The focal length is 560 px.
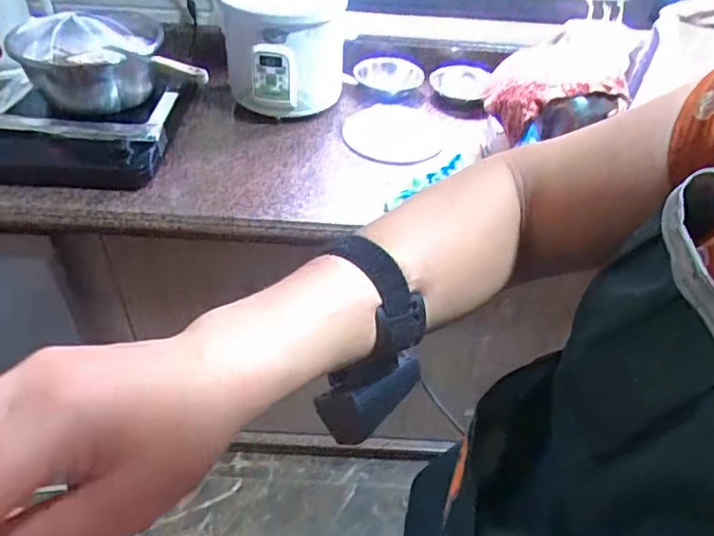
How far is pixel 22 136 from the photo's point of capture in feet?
3.213

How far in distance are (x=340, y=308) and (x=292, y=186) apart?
0.768 m

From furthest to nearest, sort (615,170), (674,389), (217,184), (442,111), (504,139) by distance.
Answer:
1. (442,111)
2. (504,139)
3. (217,184)
4. (615,170)
5. (674,389)

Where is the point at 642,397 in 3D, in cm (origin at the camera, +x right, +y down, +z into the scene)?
(12.1, 5.5, 23.6)

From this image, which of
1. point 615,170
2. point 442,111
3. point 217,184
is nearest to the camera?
point 615,170

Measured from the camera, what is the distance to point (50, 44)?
3.403 ft

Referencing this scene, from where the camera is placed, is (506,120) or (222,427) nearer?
(222,427)

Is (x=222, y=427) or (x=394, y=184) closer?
(x=222, y=427)

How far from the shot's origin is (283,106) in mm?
1187

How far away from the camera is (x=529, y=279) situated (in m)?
0.396

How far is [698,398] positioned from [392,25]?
1571 mm

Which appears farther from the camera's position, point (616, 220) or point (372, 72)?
point (372, 72)

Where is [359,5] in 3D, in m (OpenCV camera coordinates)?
(0.006, -0.698, 1.479)

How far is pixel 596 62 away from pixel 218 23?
94.3cm

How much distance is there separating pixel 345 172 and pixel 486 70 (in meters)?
0.612

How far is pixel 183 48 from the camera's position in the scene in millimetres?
1305

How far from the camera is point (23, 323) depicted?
1368 mm

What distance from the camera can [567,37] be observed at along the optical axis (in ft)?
4.632

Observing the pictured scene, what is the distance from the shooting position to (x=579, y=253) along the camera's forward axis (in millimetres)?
389

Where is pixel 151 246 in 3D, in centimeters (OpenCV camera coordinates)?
(-40.5, -4.3, 110.0)

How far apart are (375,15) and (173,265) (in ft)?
2.862

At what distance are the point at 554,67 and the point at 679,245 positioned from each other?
4.342ft

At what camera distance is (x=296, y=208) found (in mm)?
955
